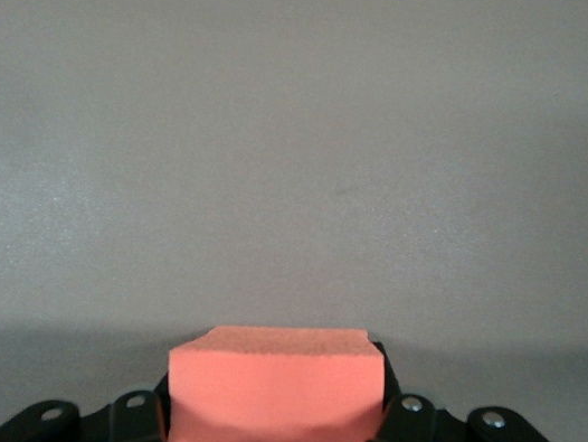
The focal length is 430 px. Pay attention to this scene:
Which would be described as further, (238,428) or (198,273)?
(198,273)

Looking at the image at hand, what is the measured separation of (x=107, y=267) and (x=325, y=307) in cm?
8.9

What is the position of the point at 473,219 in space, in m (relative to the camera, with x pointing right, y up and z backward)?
(0.078, 0.000, -0.184)

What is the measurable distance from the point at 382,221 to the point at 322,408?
86mm

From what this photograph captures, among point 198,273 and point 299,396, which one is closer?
point 299,396

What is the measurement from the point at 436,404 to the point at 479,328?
0.116ft

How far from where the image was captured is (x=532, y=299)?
17.9cm

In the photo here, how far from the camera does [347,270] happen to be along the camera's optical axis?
0.179 meters

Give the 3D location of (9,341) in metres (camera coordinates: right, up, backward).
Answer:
(-0.110, -0.047, -0.172)

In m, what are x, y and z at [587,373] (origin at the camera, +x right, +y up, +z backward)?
(0.122, -0.064, -0.175)

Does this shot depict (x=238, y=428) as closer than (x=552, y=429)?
Yes

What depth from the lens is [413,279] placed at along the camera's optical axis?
179mm

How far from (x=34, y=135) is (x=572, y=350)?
0.243 metres

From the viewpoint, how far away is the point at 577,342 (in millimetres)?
177

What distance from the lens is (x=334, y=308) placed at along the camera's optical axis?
6.95 inches

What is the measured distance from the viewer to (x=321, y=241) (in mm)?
181

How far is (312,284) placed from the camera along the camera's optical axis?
0.178 metres

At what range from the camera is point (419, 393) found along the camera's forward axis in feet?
0.563

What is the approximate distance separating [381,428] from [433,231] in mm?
99

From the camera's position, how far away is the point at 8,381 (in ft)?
0.557

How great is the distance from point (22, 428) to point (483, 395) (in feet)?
0.517
